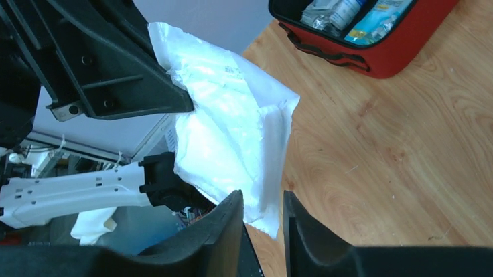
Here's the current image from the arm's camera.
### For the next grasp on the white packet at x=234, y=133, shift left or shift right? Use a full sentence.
To grasp the white packet at x=234, y=133, the jaws have to slide left.

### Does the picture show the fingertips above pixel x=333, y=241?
Yes.

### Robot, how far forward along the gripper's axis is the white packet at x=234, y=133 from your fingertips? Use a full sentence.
To be level with the white packet at x=234, y=133, the gripper must still advance 3.2 centimetres.

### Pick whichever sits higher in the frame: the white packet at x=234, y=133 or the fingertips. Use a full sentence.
The white packet at x=234, y=133 is higher in the frame.

